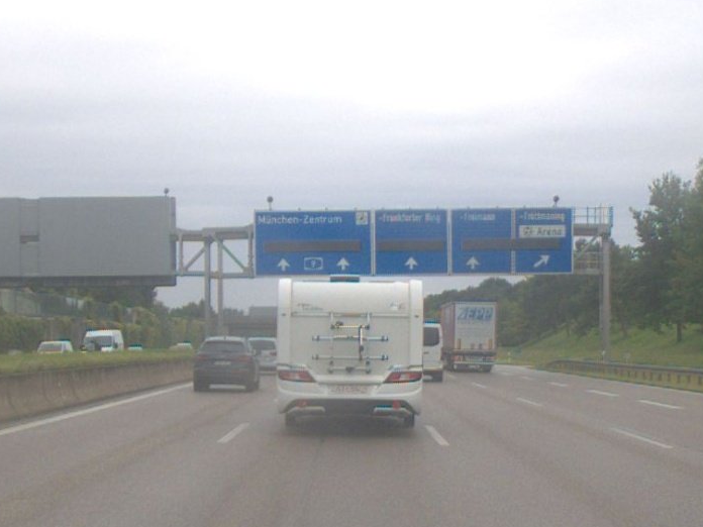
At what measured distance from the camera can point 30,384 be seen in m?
33.1

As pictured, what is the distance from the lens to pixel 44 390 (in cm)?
3435

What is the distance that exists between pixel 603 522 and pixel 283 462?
7511 millimetres

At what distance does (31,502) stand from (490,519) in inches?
175

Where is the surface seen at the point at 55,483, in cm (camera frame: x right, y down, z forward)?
(-322, 228, 1773)

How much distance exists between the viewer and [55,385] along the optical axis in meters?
35.8

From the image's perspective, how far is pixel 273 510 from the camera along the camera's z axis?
49.2 ft

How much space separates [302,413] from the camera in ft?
85.0

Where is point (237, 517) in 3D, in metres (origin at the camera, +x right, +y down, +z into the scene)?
(-1.01, 2.15, 14.46)

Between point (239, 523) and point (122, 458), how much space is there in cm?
768

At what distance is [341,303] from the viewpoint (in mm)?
26010

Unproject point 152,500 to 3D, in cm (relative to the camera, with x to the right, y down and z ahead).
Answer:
(-195, 221, 1595)

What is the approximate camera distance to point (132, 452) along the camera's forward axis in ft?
74.2

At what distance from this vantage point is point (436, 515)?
14.8m

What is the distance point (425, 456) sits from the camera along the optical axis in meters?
22.4
